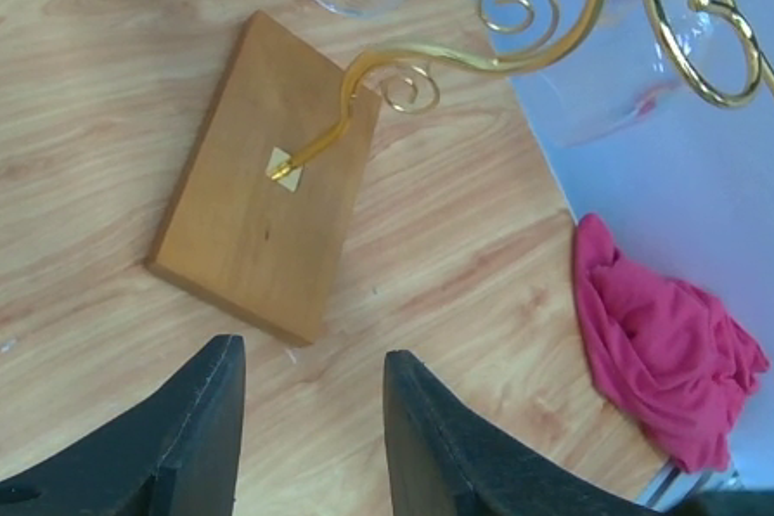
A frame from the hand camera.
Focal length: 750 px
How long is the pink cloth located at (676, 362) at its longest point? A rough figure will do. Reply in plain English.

Probably 0.21 metres.

